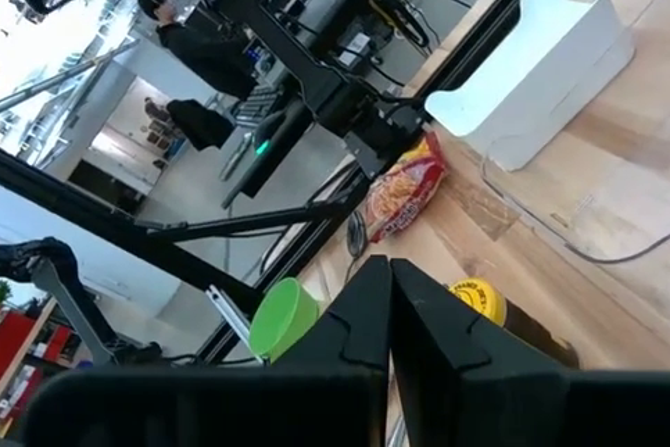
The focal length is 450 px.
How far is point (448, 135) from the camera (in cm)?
64.1
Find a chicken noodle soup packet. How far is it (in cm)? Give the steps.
Location: (401, 190)
Edge pixels: (367, 227), (441, 154)
Size in the image = √((441 - 367)² + (227 - 154)²) = 104 px
Actual size ≈ 13.8 cm
Depth = focal length · actual size / size in the image = 450 · 13.8 / 104 = 59.7 cm
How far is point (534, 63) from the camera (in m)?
0.428
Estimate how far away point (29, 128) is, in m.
4.143
